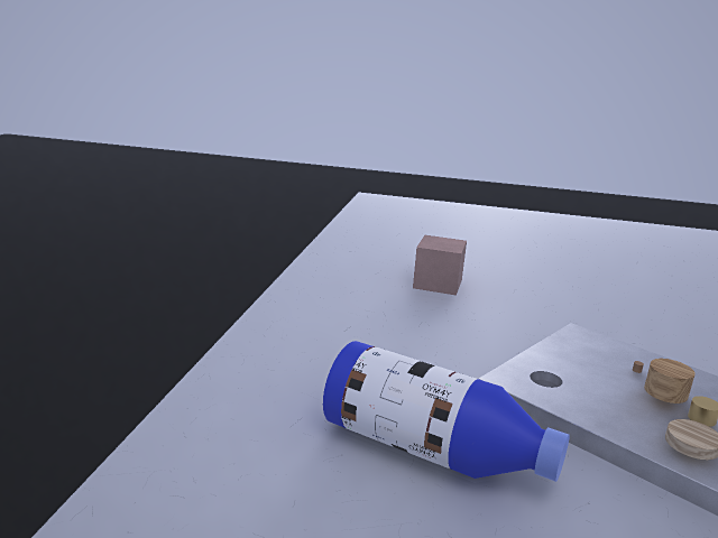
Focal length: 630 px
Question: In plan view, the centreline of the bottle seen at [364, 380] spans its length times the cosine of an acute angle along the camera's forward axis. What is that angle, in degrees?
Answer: 62 deg

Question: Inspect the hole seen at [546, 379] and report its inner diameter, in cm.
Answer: 2.6 cm

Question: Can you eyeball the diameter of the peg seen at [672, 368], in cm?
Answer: 3.2 cm

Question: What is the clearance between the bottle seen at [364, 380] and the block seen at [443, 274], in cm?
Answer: 24.3 cm

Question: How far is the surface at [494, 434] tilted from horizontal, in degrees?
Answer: 61 deg

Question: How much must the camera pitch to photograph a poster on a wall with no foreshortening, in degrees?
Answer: 21 deg

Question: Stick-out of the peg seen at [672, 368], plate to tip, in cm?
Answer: 2.2 cm

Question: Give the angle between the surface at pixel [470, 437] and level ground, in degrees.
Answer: 69 deg

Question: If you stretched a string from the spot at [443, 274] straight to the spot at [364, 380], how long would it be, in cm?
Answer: 30.3 cm

